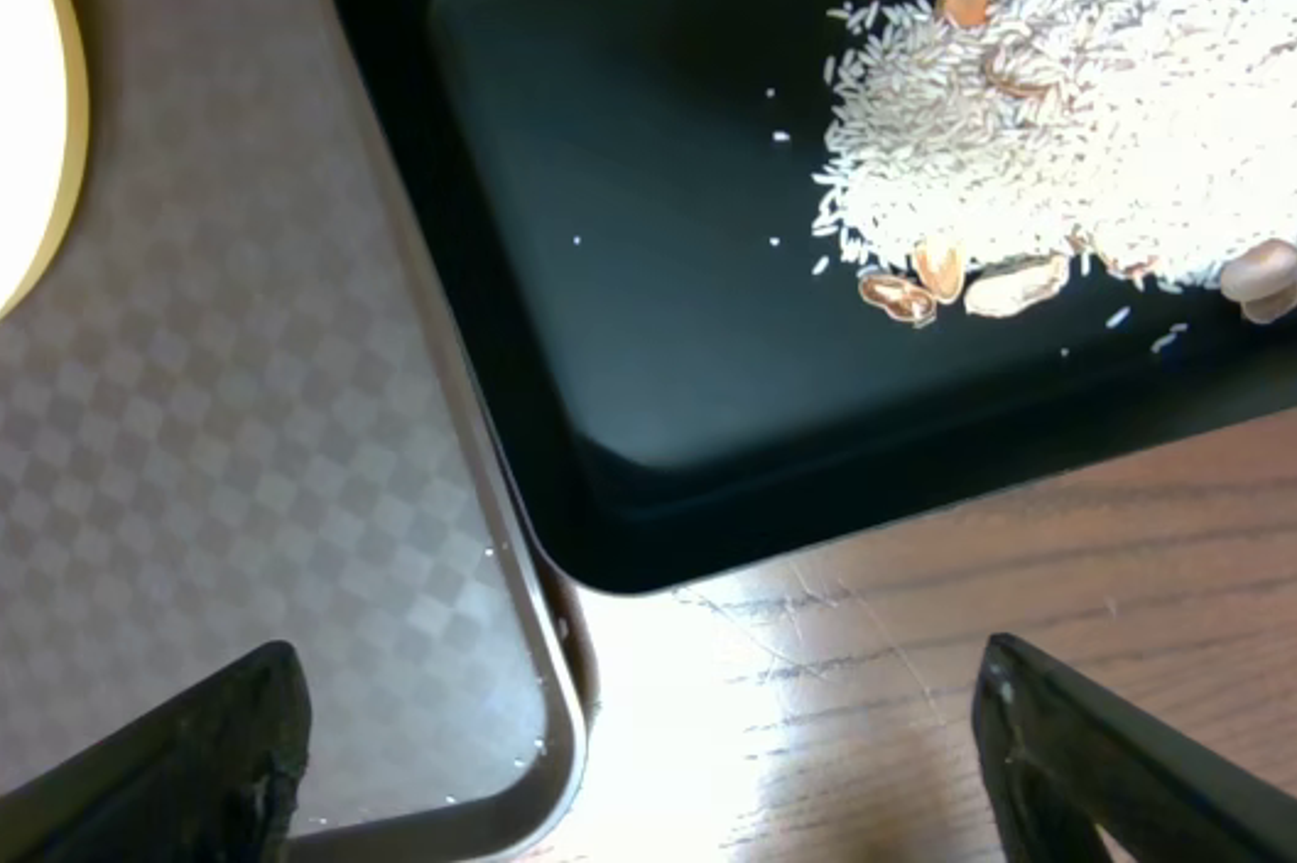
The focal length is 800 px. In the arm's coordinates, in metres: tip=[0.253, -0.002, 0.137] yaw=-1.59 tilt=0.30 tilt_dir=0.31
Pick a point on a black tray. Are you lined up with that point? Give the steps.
Black tray: pixel (734, 420)
Where the gripper would land: (675, 463)
Gap right in the picture: about 0.018 m
Gap up in the picture: about 0.014 m
Picture right, in the arm's axes = (cos(yaw), sin(yaw)) = (cos(-1.59), sin(-1.59)) = (-0.019, -1.000)
Picture up, in the arm's axes = (-sin(yaw), cos(yaw)) = (1.000, -0.019)
Move = gap right * picture right + gap up * picture up = 0.018 * (-0.019, -1.000) + 0.014 * (1.000, -0.019) = (0.014, -0.018) m
Target = tip + move = (0.253, -0.002) + (0.014, -0.018) = (0.267, -0.020) m
Distance to move = sqrt(0.014^2 + (-0.018)^2) = 0.023 m
Lined up (within 0.02 m)? 0.023 >= 0.02, so no
